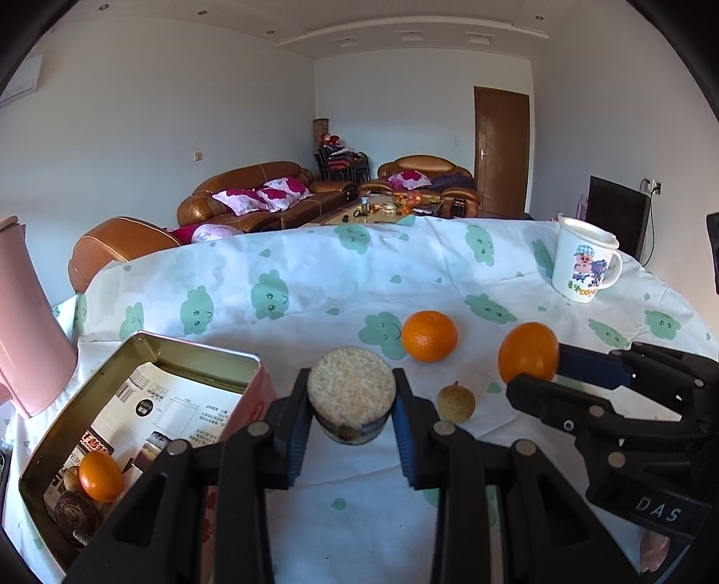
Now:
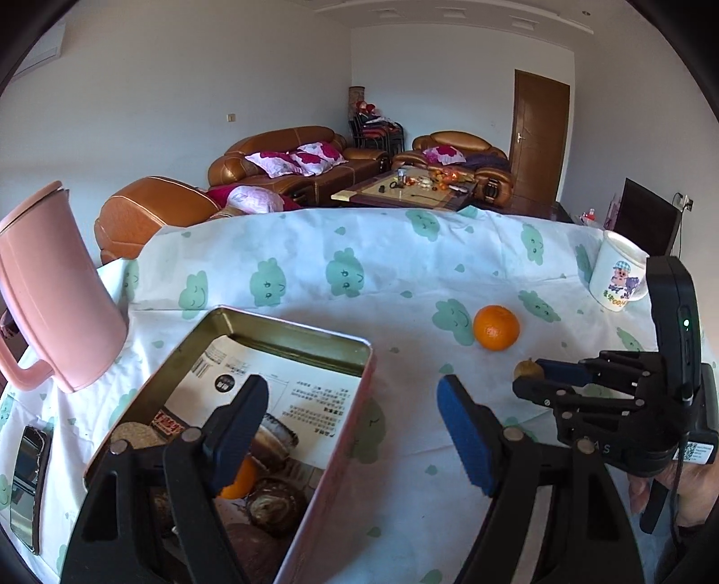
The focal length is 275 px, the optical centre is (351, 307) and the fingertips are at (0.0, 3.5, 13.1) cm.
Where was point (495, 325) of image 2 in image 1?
[424, 331]
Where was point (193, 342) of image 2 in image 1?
[116, 367]
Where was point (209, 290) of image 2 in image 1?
[144, 321]
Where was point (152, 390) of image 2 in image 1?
[74, 411]
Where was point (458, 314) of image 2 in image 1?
[390, 326]
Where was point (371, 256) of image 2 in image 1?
[297, 276]
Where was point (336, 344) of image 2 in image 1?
[243, 366]
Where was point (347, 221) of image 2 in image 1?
[273, 243]
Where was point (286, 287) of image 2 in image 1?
[213, 314]
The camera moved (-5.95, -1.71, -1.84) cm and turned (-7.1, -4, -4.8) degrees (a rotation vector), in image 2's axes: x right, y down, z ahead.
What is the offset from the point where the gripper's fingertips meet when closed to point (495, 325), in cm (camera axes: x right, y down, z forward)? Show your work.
Match in image 1: (424, 331)
Lens distortion: too large to triangulate
Estimated depth ≈ 22.4 cm
Right of the camera ≈ 13.0 cm
Down from the camera ≈ 1.6 cm
From the fingertips = (right, down, depth) - fingertips = (13.0, 1.6, 22.4) - (0.0, 3.5, 13.1) = (13.0, -1.9, 9.3) cm
Between the fingers? no
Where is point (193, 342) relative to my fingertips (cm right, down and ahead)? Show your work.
Match in image 1: (116, 367)
Lens distortion: too large to triangulate
Estimated depth ≈ 20.4 cm
Right of the camera ≈ -13.4 cm
Down from the camera ≈ 3.0 cm
From the fingertips = (right, down, depth) - fingertips = (-13.4, 3.0, 20.4) - (0.0, 3.5, 13.1) = (-13.4, -0.5, 7.3) cm
Between the fingers? no
